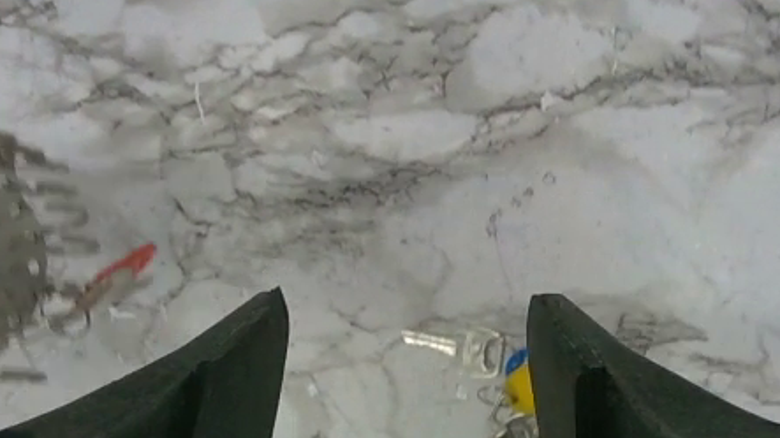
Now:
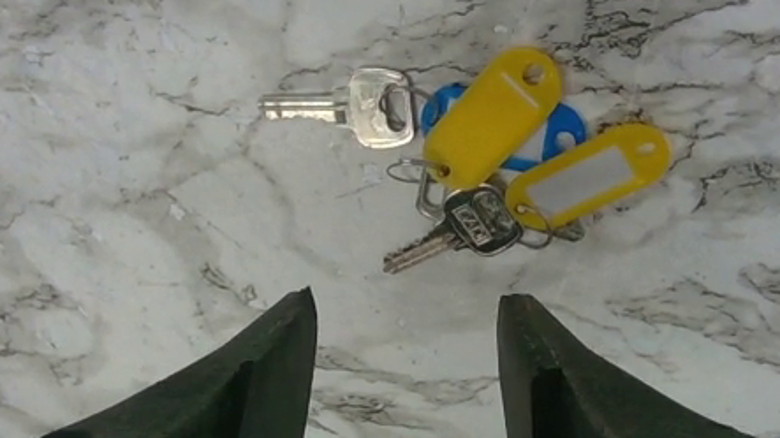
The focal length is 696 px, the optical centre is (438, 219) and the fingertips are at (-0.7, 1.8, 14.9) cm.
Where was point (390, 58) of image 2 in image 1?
[496, 324]
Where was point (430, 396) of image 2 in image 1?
out of view
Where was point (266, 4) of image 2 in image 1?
[428, 275]
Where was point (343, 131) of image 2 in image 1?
[453, 361]
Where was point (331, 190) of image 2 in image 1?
[431, 398]
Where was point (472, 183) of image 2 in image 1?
[530, 411]
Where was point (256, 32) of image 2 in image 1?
[416, 289]
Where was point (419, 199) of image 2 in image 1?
[491, 416]
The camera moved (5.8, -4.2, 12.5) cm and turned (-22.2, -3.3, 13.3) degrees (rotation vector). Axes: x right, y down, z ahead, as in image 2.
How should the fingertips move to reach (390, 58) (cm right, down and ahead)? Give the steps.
Match in image 1: (496, 324)
Lens distortion: small
Without the rotation = (496, 324) rotated by (22.2, 3.3, -13.3) degrees = (530, 31)
Parallax in x = 530 - 390 = 140 px
Pixels from centre = 530 - 438 = 92 px
Depth = (focal length * move right - pixels from centre * move ahead) / parallax = (696 * 5.8 - 92 * 12.5) / 140 = (4036.8 - 1150) / 140 = 2886.8 / 140 = 20.6 cm
Right of the camera = (x - centre x) * depth / focal length = (390 - 438) * 20.6 / 696 = -1.4 cm
Down from the camera = (y - centre y) * depth / focal length = (58 - 219) * 20.6 / 696 = -4.8 cm
Offset = (right, down, depth) - fingertips = (-1.4, -4.8, 20.6) - (-0.7, 1.8, 14.9) = (-0.7, -6.6, 5.7) cm
Would closing now pinch that exact spot? no
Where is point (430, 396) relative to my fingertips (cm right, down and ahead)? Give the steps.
Match in image 1: out of view, so can't triangulate
Estimated depth: about 26.3 cm
Right of the camera = (x - centre x) * depth / focal length = (430 - 438) * 26.3 / 696 = -0.3 cm
Down from the camera = (y - centre y) * depth / focal length = (396 - 219) * 26.3 / 696 = 6.7 cm
Offset = (right, down, depth) - fingertips = (-0.3, 6.7, 26.3) - (-0.7, 1.8, 14.9) = (0.4, 4.9, 11.4) cm
Would closing now pinch that exact spot? no
